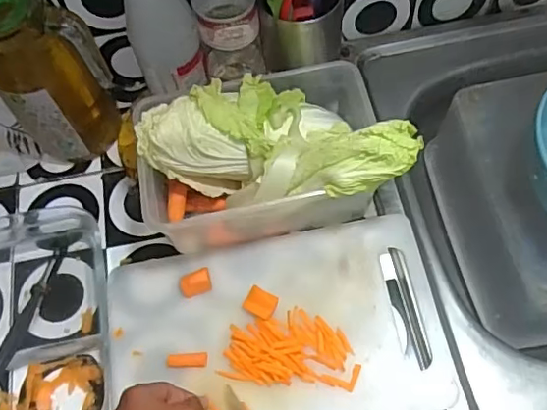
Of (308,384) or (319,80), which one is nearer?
(308,384)

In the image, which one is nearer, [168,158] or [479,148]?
[168,158]

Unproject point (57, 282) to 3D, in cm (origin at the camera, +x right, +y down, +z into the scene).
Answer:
(-22.4, 8.1, 58.3)

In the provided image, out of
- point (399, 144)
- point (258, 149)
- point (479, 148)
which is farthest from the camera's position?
point (479, 148)

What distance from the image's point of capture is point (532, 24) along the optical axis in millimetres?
686

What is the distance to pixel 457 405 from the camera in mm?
503

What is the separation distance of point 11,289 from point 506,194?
0.52m

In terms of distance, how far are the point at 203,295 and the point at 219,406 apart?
0.356 feet

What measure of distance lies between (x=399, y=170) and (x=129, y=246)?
30.0cm

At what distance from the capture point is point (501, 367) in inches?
20.85

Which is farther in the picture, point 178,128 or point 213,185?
point 213,185

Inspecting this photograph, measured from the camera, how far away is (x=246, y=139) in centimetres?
53.4

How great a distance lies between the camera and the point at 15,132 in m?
0.69

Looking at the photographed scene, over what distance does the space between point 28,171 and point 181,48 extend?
0.24m

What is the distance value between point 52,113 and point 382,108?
14.38 inches

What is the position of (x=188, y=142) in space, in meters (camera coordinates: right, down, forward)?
(-0.081, -0.059, 0.532)

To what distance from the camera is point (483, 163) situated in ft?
1.93

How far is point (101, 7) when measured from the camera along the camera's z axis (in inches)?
23.79

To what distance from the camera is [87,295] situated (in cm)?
57.7

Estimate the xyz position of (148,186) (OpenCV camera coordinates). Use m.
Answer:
(-0.120, -0.017, 0.540)

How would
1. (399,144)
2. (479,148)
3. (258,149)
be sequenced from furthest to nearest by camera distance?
(479,148) → (258,149) → (399,144)

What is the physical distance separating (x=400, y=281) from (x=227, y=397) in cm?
20.6

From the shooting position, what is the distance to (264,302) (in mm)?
553
